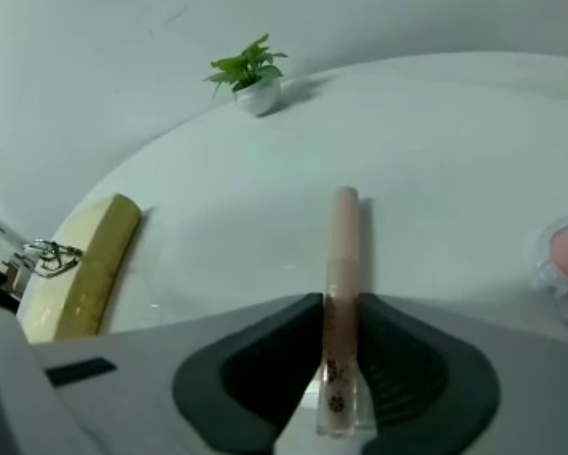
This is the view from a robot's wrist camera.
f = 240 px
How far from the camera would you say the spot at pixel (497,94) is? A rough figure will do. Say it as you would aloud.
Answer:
Thirteen centimetres.
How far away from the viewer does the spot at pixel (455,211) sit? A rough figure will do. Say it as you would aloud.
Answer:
Eleven centimetres.
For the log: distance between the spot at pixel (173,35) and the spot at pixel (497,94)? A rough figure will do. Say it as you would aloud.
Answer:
Forty-four centimetres.
